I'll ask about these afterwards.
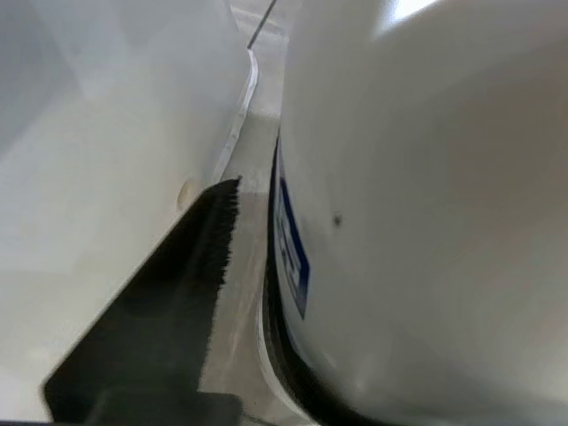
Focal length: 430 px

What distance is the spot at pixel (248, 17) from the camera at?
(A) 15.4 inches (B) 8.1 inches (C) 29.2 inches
(A)
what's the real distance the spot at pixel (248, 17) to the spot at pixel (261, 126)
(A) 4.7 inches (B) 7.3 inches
(A)
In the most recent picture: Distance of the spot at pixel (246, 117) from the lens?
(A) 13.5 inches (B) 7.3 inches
(A)
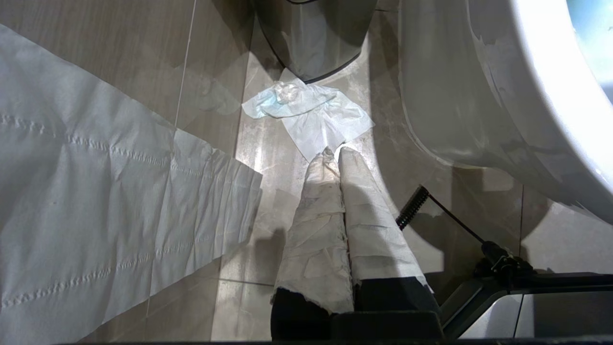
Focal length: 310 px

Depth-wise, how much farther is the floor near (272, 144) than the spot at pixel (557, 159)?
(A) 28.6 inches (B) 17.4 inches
(B)
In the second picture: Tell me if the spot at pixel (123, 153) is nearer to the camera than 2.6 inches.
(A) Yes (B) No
(B)
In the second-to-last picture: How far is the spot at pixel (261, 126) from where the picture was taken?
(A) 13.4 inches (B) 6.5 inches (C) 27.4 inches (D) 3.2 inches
(A)
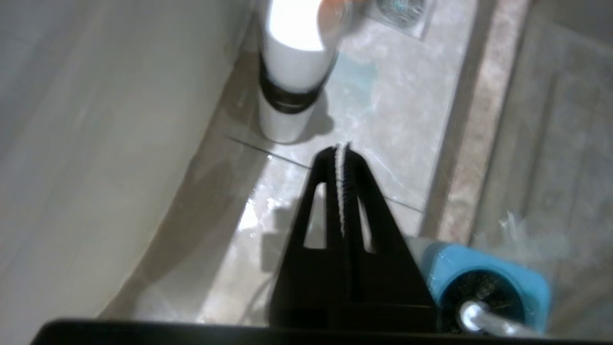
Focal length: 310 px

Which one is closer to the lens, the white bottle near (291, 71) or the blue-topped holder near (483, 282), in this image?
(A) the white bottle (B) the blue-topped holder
(A)
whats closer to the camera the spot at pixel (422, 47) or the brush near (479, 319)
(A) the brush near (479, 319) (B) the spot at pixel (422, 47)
(A)
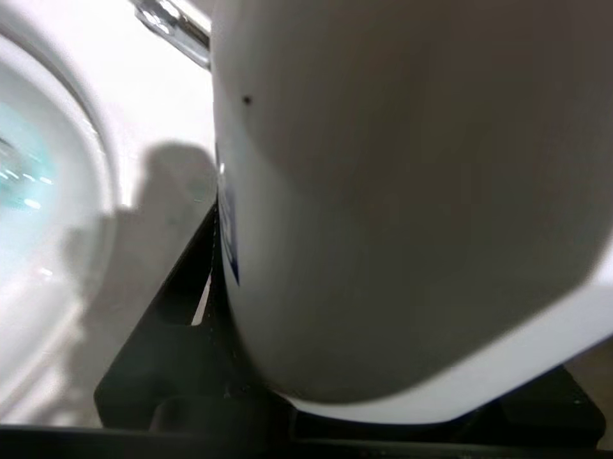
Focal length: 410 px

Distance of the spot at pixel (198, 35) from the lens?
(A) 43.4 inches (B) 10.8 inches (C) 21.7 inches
(B)
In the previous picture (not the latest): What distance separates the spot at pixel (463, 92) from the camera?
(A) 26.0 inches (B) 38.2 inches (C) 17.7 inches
(C)
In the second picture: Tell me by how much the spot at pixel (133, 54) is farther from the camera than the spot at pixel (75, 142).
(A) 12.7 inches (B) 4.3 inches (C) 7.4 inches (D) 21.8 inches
(C)
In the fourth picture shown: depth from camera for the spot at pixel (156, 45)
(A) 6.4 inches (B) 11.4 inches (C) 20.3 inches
(B)
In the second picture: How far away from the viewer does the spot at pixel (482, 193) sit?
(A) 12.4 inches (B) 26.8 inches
(B)
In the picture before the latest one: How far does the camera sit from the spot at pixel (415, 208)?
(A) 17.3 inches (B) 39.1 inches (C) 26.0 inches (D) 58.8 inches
(A)
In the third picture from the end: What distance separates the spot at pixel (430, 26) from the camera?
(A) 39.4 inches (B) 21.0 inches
(B)
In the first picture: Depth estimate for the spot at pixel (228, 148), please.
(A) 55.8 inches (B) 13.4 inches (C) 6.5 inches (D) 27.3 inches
(B)
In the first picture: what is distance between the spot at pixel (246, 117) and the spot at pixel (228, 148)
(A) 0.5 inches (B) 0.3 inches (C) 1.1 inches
(C)
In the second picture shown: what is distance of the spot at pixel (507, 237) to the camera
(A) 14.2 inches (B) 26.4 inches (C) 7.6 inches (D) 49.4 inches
(B)
